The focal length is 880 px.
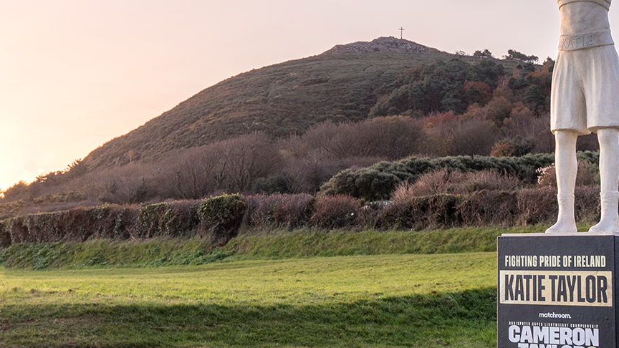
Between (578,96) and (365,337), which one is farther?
(365,337)

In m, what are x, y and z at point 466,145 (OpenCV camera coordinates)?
(11.54, -2.09, 64.32)

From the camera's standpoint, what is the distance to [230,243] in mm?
39903

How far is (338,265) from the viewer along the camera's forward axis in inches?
1249

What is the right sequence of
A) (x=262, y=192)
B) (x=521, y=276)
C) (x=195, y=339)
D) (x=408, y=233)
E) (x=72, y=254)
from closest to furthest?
(x=521, y=276) < (x=195, y=339) < (x=408, y=233) < (x=72, y=254) < (x=262, y=192)

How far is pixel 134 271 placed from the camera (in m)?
36.4

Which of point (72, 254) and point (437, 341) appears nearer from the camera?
point (437, 341)

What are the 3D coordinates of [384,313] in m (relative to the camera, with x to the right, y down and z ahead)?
(1.77, 3.25, 20.80)

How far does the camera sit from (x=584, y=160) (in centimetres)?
4061

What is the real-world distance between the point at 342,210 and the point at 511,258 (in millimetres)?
30265

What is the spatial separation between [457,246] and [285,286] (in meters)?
9.75

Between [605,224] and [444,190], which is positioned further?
[444,190]

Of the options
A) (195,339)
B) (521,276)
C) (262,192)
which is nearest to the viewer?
(521,276)

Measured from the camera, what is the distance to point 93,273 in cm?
3715

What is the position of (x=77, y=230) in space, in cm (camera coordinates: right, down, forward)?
(-1235, 299, 4757)

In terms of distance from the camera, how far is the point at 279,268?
32.6 metres

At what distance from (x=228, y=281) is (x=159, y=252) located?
45.2ft

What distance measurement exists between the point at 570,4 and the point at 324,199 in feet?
102

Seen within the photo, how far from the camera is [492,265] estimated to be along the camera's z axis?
90.1 ft

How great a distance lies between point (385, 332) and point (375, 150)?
4782 cm

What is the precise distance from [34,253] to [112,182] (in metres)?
20.0

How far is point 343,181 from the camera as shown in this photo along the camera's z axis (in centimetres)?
4621

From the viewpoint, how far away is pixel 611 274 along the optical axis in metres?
8.18
